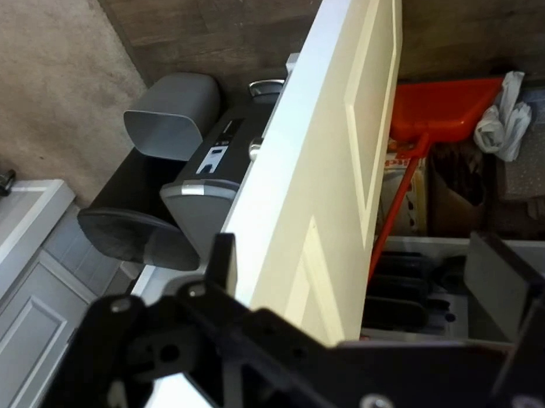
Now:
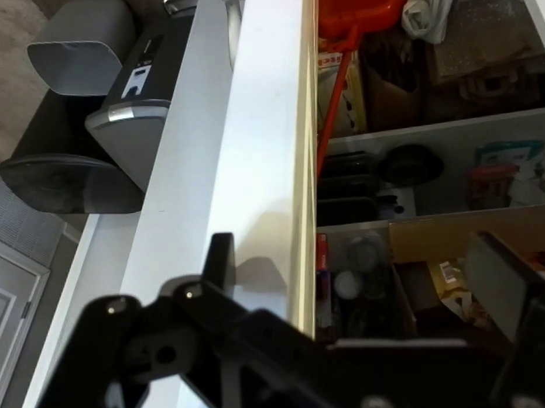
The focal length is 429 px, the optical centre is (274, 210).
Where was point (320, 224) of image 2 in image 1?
[366, 324]
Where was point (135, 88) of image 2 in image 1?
[210, 166]
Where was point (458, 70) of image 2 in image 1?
[528, 190]
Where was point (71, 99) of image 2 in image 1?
[153, 160]
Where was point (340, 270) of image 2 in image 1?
hidden
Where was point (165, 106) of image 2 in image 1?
[234, 189]
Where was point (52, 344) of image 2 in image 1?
hidden
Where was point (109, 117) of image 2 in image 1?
[182, 190]
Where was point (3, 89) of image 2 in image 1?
[96, 136]
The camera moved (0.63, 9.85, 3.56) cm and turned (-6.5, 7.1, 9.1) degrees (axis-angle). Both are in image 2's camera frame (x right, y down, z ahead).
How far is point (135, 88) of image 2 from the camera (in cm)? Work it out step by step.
Match in image 1: (210, 166)
Lens distortion: small
Corrected for the turn = (210, 166) rotated by (6.5, -7.1, -9.1) degrees = (142, 130)
Parallax in y = 130 - 88 = 42 px
Pixels from centre = 130 - 210 = -80 px
Depth = (focal length · move down - pixels from centre · move ahead) / parallax = (429 · 9.85 - (-80) · 3.56) / 42 = (4225.65 - (-284.8)) / 42 = 4510.45 / 42 = 107.4 cm
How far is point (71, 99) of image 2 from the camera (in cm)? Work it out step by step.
Match in image 1: (153, 160)
Lens distortion: small
Corrected for the turn = (153, 160) rotated by (6.5, -7.1, -9.1) degrees = (80, 132)
Parallax in y = 132 - 99 = 33 px
Pixels from centre = 132 - 210 = -78 px
Depth = (focal length · move down - pixels from centre · move ahead) / parallax = (429 · 9.85 - (-78) · 3.56) / 33 = (4225.65 - (-277.68)) / 33 = 4503.33 / 33 = 136.5 cm
